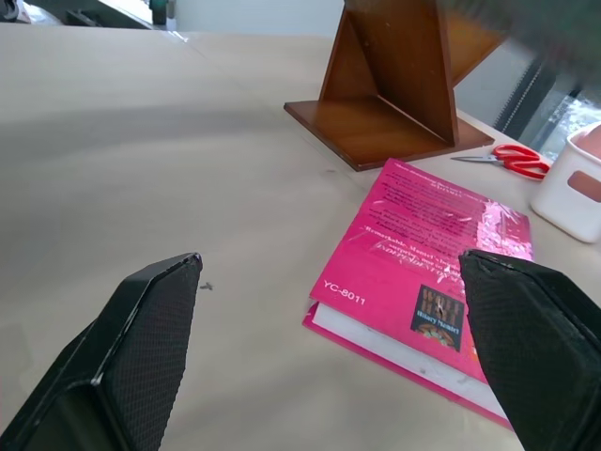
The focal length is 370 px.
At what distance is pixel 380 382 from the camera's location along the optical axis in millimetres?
219

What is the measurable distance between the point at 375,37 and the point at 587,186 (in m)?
0.293

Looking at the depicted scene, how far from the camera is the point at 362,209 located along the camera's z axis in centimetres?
31.3

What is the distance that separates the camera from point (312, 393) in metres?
0.205

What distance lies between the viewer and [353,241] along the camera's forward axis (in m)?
0.278

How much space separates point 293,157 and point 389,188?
113mm

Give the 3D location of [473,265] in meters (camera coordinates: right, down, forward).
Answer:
(0.045, 0.010, 0.094)

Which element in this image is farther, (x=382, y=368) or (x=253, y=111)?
(x=253, y=111)

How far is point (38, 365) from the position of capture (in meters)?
0.185

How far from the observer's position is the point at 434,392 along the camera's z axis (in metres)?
0.222

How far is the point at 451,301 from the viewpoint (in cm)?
25.1

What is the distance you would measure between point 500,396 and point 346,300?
0.158 m

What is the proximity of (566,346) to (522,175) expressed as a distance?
0.545 meters

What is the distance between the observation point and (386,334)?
22.3 cm

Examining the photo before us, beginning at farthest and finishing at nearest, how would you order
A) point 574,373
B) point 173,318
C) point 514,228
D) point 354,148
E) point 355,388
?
1. point 354,148
2. point 514,228
3. point 355,388
4. point 173,318
5. point 574,373

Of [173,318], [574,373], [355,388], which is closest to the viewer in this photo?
[574,373]

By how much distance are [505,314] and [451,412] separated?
0.171 metres

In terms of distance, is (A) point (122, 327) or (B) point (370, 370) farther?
(B) point (370, 370)

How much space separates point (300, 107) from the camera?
19.18 inches

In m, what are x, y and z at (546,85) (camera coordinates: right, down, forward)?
(0.587, -0.331, 0.858)

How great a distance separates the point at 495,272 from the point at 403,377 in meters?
0.165

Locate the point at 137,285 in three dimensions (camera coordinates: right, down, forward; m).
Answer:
(-0.032, 0.012, 0.074)
